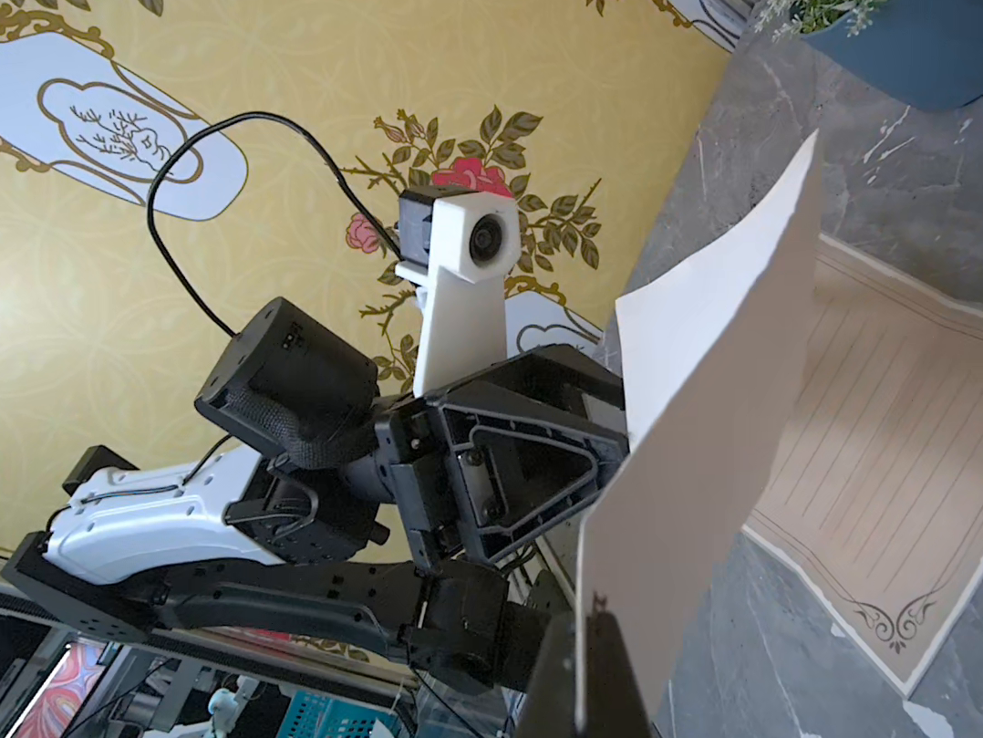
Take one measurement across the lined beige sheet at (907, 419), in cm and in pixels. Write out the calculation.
Actual span ≈ 18.3 cm
Edges: (830, 606), (955, 304)
Span in the image = √((955 − 830)² + (606 − 304)²) = 327 px
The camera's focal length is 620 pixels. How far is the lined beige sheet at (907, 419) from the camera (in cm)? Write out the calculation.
Distance = focal length × actual span ÷ span in the image = 620 × 18.3 ÷ 327 = 34.7 cm
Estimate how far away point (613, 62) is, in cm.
84.1
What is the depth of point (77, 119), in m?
0.646
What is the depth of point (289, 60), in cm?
70.8
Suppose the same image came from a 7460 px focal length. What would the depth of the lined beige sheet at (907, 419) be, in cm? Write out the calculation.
Distance = focal length × actual span ÷ span in the image = 7460 × 18.3 ÷ 327 = 417.5 cm
